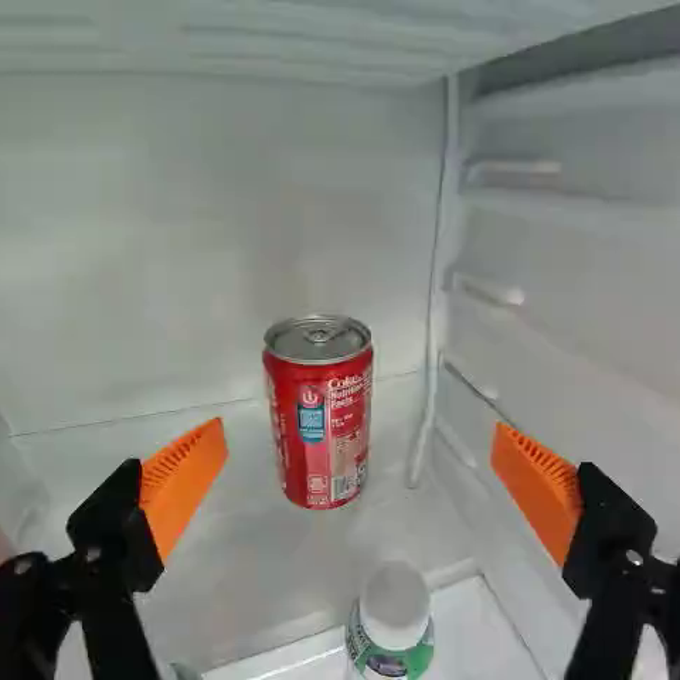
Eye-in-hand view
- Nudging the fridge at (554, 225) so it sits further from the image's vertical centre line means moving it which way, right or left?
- Right
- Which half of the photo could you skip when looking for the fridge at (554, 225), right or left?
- Left
